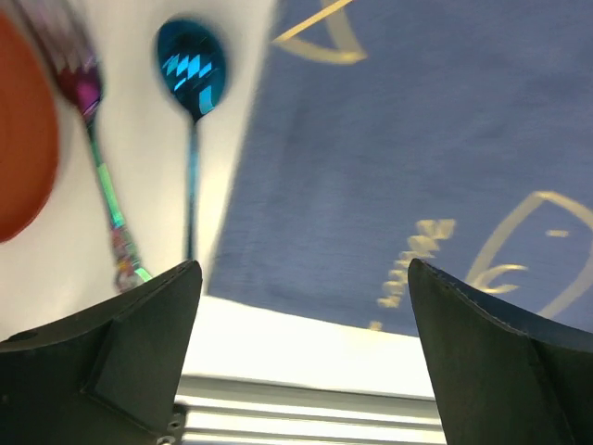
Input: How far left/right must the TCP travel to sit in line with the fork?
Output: 5 in left
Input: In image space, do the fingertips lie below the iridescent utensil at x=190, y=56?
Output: yes
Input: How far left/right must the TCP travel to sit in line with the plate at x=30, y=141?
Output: 6 in left
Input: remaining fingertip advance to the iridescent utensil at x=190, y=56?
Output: 4 in
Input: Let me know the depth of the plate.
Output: 8 in
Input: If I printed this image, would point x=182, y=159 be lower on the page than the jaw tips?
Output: no
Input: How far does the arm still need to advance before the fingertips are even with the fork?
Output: 4 in
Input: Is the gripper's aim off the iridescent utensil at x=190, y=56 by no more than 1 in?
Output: no
